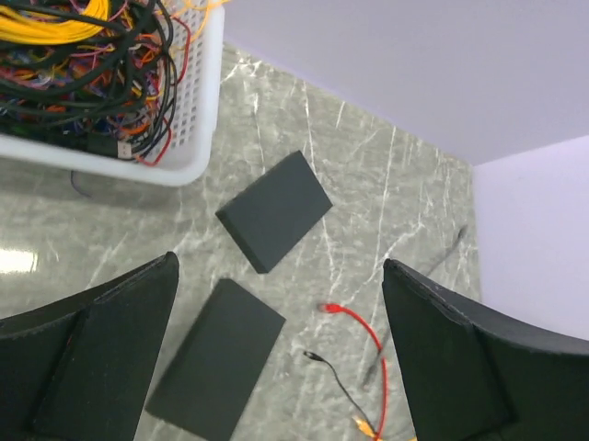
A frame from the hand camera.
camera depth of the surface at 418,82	0.58 m.
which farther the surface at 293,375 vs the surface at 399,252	The surface at 399,252.
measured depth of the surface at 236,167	0.48 m.
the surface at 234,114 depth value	0.49 m.
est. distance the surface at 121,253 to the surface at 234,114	0.23 m.
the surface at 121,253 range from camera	0.37 m.
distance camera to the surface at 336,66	0.55 m.
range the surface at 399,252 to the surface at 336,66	0.35 m.
